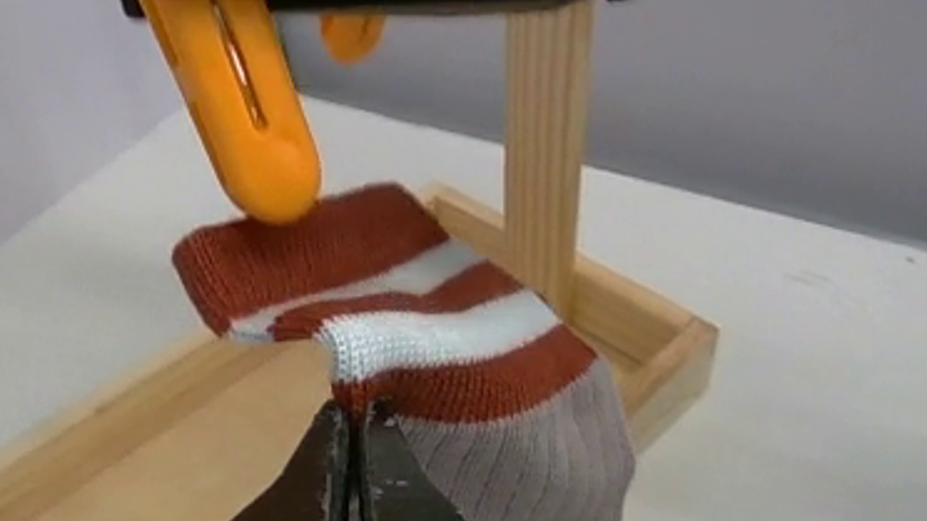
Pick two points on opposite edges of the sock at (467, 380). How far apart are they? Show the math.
Real size ≈ 8.7 cm
Edge pixels: (258, 222), (622, 497)
Size in the image = sqrt((622 - 258)^2 + (497 - 222)^2) = 456 px
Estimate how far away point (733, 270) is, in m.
0.69
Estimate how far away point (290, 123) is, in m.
0.15
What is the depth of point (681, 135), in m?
0.81
